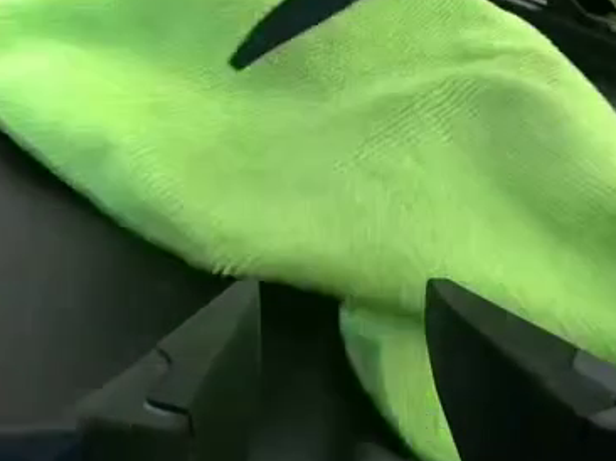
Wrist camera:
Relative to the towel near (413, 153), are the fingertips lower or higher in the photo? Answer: lower
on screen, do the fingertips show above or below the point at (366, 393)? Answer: above
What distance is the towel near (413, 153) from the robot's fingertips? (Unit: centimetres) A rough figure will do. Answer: 5
